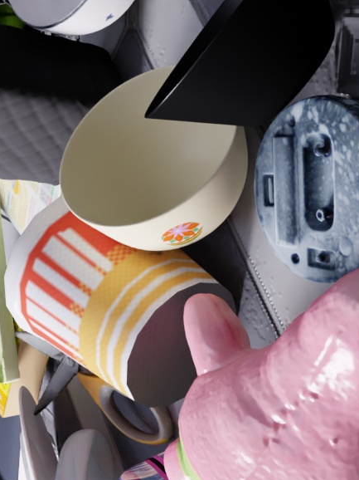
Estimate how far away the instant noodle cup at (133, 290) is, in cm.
52.8
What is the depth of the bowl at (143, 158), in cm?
47.5
